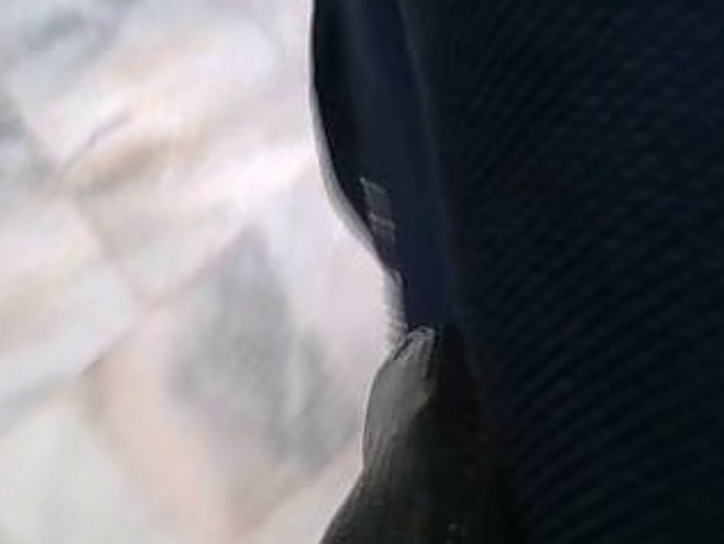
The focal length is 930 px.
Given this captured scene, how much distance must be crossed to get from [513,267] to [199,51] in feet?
3.152

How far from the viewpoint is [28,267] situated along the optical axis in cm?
96.5

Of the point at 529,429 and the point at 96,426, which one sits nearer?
the point at 529,429

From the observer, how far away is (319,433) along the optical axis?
853 mm

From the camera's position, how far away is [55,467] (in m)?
0.907

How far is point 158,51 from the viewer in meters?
0.988

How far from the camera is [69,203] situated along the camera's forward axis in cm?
97.1

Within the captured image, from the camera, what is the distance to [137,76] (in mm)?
987

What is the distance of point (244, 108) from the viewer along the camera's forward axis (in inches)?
37.26

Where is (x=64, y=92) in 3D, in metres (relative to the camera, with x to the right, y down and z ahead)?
(-0.305, -0.187, 1.006)

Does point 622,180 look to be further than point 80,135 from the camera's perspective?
No

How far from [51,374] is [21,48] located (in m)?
0.357

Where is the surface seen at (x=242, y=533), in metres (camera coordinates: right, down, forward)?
(-0.107, 0.239, 0.852)

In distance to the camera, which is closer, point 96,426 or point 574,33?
point 574,33

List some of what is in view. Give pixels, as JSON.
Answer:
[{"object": "cloth", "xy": [647, 328]}]

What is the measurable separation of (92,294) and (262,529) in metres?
0.289

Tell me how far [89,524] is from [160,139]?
1.249 feet

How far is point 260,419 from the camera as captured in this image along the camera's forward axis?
2.853ft
